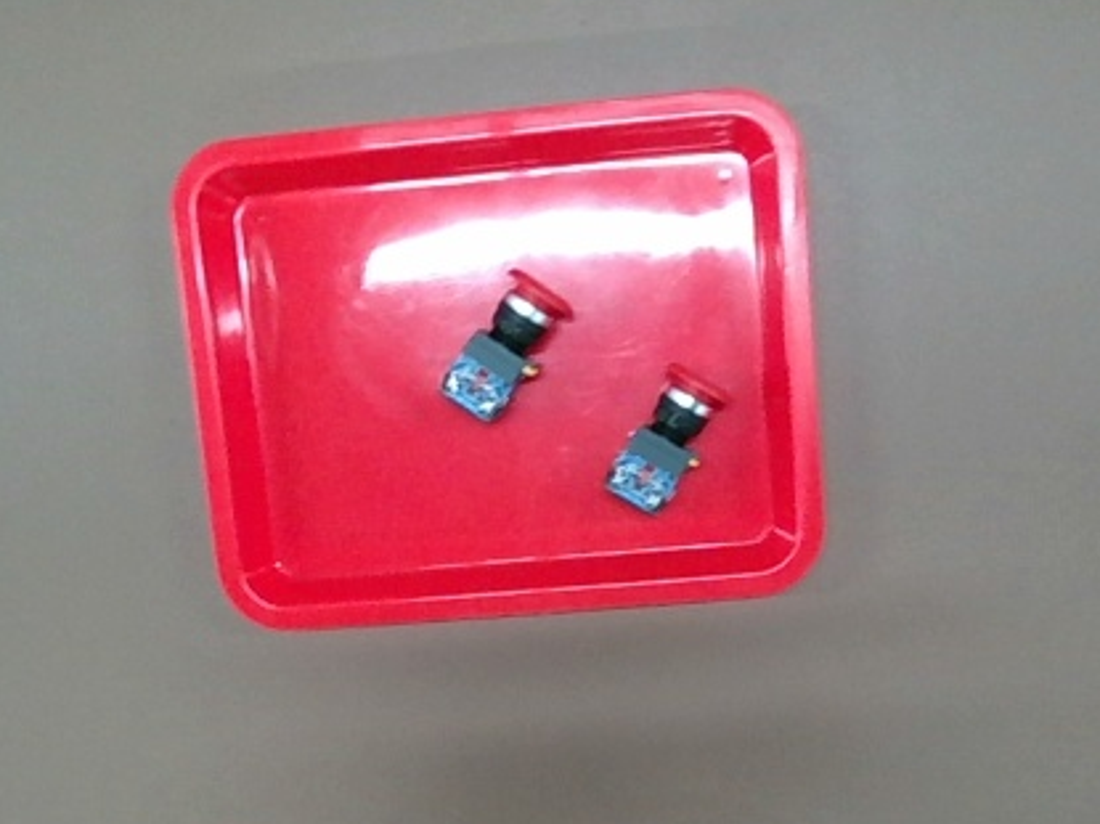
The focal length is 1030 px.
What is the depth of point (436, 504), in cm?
58.5
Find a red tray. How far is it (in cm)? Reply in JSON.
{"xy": [364, 462], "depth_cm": 58.3}
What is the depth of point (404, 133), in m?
0.531
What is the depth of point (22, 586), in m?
0.604
